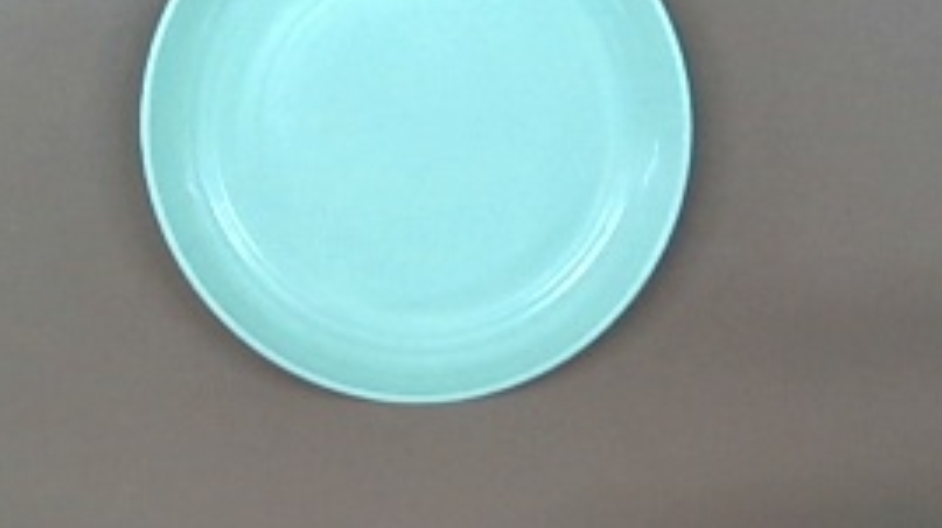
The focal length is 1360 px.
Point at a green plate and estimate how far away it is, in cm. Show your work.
Location: (418, 124)
Edge pixels: (141, 127), (691, 127)
Span in the image = 691 - 141 = 550 px
Actual span ≈ 19.8 cm
Distance = focal length × actual span / span in the image = 1360 × 19.8 / 550 = 49.0 cm
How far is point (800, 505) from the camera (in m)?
0.55
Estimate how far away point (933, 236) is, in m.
0.53
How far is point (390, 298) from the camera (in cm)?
52.5
